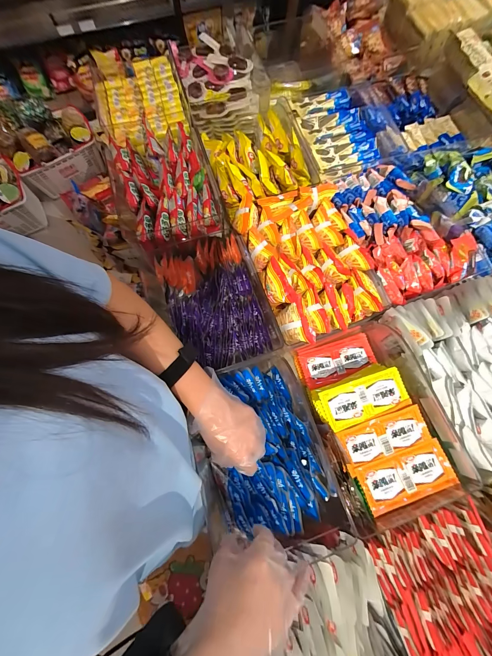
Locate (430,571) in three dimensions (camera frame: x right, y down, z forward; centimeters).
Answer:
(25.4, 33.5, 37.2)

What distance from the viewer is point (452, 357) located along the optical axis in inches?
17.93

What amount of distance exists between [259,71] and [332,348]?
721mm

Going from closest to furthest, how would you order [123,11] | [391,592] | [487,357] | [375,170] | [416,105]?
[391,592] < [487,357] < [375,170] < [416,105] < [123,11]

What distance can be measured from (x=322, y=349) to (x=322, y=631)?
40.8 cm

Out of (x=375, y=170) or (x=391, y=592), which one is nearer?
(x=391, y=592)

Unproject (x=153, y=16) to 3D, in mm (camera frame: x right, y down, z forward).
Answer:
(-450, -1511, 1310)

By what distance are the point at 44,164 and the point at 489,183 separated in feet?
5.662

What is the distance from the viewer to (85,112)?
1502mm

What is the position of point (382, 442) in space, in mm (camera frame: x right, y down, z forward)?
(218, 182, 431)

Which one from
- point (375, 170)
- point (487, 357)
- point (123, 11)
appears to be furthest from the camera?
point (123, 11)

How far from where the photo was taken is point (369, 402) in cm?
44.4

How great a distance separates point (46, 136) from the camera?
4.332 feet

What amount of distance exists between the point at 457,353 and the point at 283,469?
0.348m

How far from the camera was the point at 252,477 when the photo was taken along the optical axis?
450 millimetres

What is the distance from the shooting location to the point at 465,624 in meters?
0.351

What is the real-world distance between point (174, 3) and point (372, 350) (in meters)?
1.858

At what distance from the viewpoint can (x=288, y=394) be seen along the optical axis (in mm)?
471

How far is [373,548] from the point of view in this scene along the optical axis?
1.210 ft

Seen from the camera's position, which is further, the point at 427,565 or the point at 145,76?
the point at 145,76

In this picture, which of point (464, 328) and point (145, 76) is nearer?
point (464, 328)

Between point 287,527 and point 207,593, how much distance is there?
18.7 centimetres

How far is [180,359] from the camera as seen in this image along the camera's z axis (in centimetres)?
34.8
